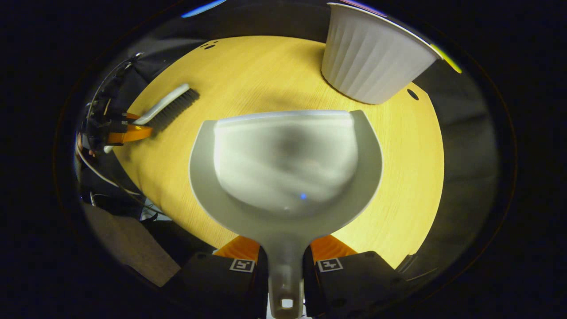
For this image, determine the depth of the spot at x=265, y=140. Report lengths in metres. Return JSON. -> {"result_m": 0.173}
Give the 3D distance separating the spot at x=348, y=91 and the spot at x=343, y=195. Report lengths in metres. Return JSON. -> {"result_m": 0.234}
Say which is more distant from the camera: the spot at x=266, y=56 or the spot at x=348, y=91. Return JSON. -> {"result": "spot at x=266, y=56"}
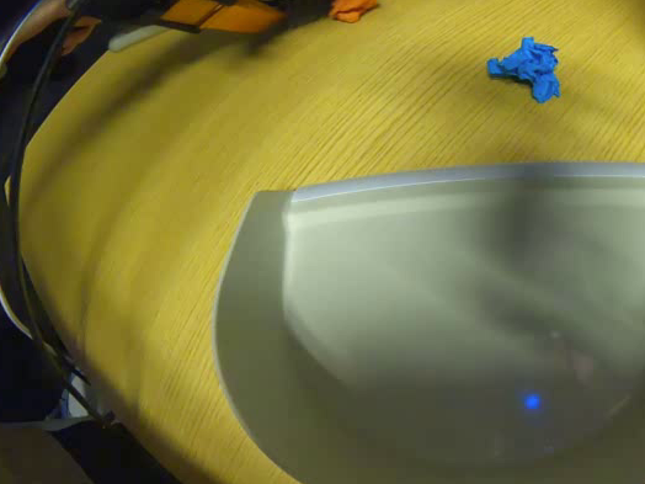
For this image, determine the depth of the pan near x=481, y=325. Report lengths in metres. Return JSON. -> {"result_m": 0.149}
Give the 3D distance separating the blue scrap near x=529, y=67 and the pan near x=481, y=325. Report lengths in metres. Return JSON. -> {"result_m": 0.185}
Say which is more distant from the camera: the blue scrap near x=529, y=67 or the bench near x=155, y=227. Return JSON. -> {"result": "bench"}
